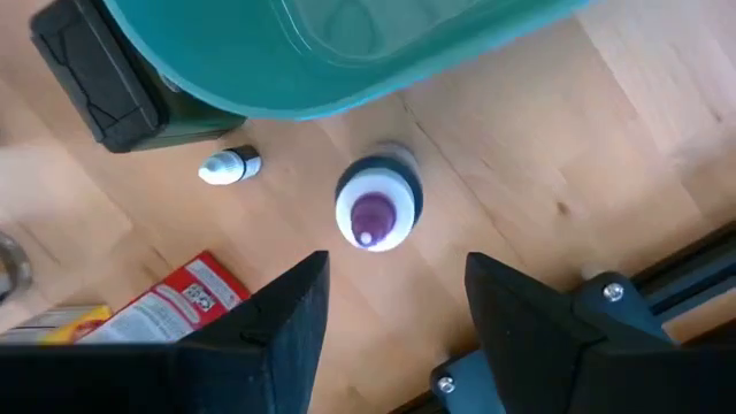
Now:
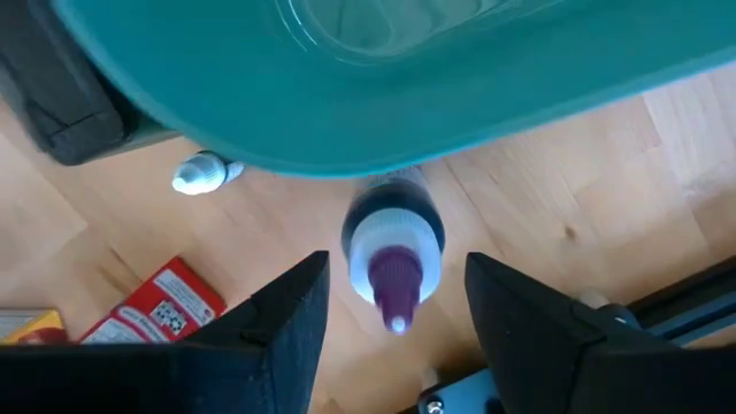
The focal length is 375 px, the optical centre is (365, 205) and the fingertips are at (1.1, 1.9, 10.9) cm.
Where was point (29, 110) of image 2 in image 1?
[90, 110]
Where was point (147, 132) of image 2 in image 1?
[178, 124]
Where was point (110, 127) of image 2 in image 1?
[149, 118]
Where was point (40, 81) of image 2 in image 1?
[97, 86]
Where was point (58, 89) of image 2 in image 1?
[110, 91]
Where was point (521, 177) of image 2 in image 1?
[511, 160]
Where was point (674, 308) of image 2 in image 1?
[672, 276]
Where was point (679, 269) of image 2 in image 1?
[675, 239]
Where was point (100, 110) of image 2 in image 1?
[141, 105]
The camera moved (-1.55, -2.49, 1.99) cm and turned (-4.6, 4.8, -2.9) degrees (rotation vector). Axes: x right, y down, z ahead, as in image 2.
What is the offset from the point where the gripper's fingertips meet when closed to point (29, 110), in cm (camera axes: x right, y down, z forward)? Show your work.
Match in image 1: (90, 110)
Lens distortion: small
Corrected for the turn = (90, 110) rotated by (4.6, -4.8, 2.9) degrees = (37, 53)
Shift in y = 53 − 110 = -57 px
Pixels from centre = 53 − 205 = -152 px
Depth = (focal length × move down − pixels from centre × move ahead) ÷ shift = (375 × (-2.49) − (-152) × 1.99) ÷ (-57) = (-933.75 − (-302.48)) ÷ (-57) = -631.27 ÷ (-57) = 11.1 cm
Right of the camera ≈ -10.1 cm
Down from the camera ≈ -2.8 cm
From the fingertips = (right, down, depth) − fingertips = (-10.1, -2.8, 11.1) − (1.1, 1.9, 10.9) = (-11.2, -4.7, 0.2) cm
Would the fingertips close on that exact spot? no
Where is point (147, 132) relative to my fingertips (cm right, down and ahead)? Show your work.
Match in image 1: (178, 124)
Lens distortion: small
Corrected for the turn = (178, 124) rotated by (4.6, -4.8, 2.9) degrees = (138, 76)
Shift in y = 76 − 132 = -56 px
Pixels from centre = 76 − 205 = -129 px
Depth = (focal length × move down − pixels from centre × move ahead) ÷ shift = (375 × (-2.49) − (-129) × 1.99) ÷ (-56) = (-933.75 − (-256.71)) ÷ (-56) = -677.04 ÷ (-56) = 12.1 cm
Right of the camera = (x − centre x) × depth ÷ focal length = (147 − 365) × 12.1 ÷ 375 = -7.0 cm
Down from the camera = (y − centre y) × depth ÷ focal length = (132 − 205) × 12.1 ÷ 375 = -2.4 cm
From the fingertips = (right, down, depth) − fingertips = (-7.0, -2.4, 12.1) − (1.1, 1.9, 10.9) = (-8.1, -4.3, 1.2) cm
Would the fingertips close on that exact spot? no
